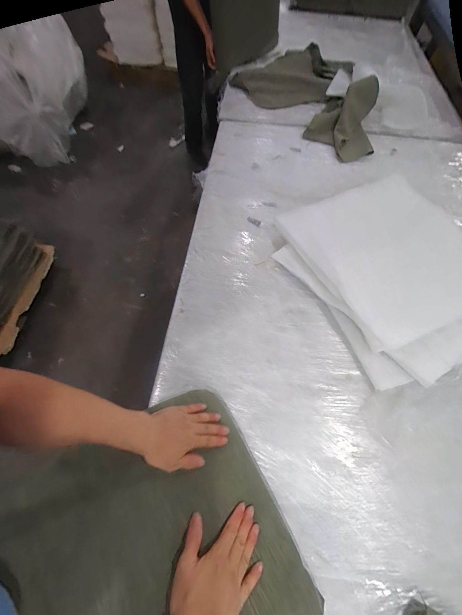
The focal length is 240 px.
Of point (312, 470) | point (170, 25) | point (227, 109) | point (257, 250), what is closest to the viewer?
point (312, 470)

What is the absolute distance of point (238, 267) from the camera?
30.56 inches

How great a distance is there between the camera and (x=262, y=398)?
607 millimetres

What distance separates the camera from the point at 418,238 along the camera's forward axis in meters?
0.679

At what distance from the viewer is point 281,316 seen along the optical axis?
0.699 m

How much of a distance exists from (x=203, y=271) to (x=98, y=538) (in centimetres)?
63.7

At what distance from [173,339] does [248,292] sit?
26.0 cm

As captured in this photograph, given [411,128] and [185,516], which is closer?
[185,516]

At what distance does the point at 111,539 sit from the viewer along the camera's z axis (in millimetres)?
391

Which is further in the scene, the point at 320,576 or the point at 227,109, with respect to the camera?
the point at 227,109

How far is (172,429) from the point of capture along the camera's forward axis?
465mm

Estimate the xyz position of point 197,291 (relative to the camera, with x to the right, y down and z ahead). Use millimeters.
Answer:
(-104, -50, 751)

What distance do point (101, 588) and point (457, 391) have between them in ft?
2.684

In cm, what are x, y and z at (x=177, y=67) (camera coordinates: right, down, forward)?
(-31.4, -140.9, 141.8)

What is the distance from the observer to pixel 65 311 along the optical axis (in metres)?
1.419

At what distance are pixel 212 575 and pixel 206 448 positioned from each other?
177 millimetres

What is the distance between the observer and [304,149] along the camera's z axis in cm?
97.6

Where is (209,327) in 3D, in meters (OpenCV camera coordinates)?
(-0.061, 0.058, 0.691)

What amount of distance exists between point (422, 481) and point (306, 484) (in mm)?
256

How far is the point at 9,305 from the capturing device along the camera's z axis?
3.989 feet

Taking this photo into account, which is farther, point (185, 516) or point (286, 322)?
point (286, 322)

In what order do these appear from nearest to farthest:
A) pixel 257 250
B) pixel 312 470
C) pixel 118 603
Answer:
pixel 118 603
pixel 312 470
pixel 257 250

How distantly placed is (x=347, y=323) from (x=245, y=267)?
34.1 cm
